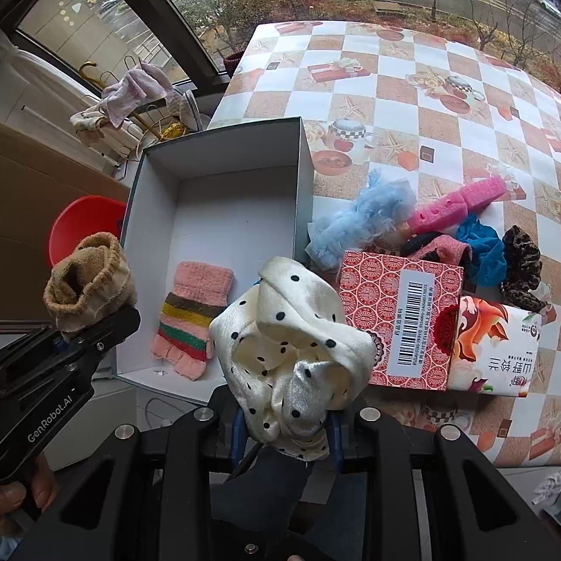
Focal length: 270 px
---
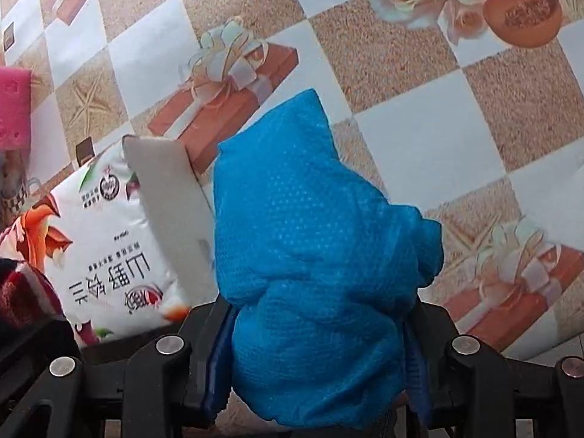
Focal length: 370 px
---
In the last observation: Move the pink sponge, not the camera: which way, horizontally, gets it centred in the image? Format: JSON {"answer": "right"}
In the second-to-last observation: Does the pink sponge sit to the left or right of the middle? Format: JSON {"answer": "right"}
